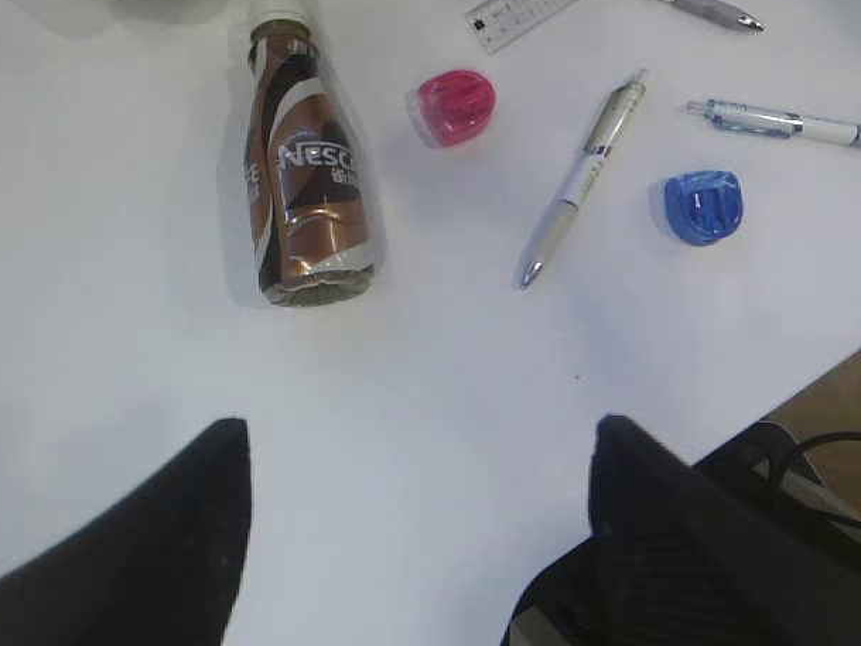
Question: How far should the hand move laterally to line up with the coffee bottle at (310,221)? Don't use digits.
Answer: left: five centimetres

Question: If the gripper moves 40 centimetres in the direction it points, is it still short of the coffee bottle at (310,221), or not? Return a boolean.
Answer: false

